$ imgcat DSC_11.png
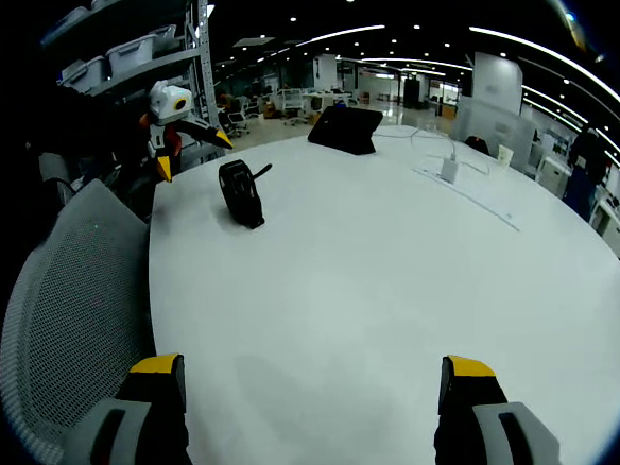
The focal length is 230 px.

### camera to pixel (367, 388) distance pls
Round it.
approx. 15cm

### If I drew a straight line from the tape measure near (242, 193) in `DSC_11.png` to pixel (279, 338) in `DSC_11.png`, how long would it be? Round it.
approx. 21cm

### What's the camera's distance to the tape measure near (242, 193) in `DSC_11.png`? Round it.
approx. 32cm

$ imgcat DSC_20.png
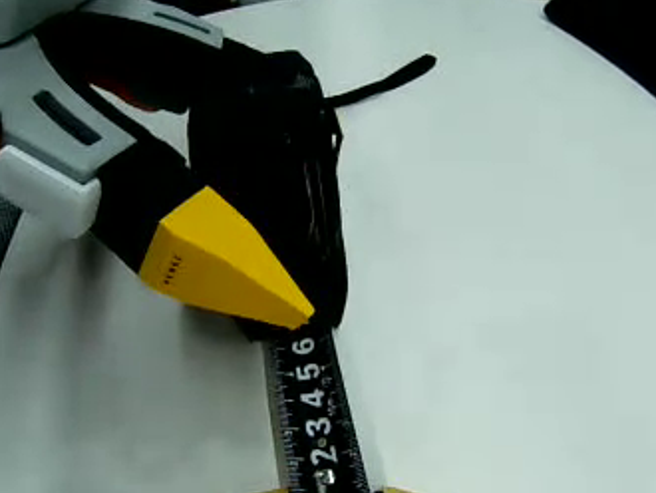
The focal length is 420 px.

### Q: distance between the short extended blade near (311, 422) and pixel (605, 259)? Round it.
approx. 15cm

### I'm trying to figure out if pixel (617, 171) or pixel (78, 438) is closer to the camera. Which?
pixel (78, 438)

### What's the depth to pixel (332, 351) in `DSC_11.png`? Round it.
approx. 17cm

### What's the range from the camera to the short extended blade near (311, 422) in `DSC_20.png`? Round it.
approx. 12cm

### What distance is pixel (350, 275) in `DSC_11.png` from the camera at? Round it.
approx. 24cm

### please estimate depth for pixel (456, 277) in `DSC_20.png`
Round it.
approx. 17cm

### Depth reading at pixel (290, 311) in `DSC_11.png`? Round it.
approx. 21cm

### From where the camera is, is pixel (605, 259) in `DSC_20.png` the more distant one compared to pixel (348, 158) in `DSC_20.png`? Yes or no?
no

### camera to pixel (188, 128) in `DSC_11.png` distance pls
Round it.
approx. 36cm

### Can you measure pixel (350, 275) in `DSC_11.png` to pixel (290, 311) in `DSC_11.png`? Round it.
approx. 8cm

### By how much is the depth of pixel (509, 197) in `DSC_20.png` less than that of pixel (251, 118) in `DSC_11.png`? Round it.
457cm

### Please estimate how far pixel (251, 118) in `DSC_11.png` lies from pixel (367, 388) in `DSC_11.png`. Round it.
approx. 563cm

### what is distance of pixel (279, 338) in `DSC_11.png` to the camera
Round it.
approx. 19cm

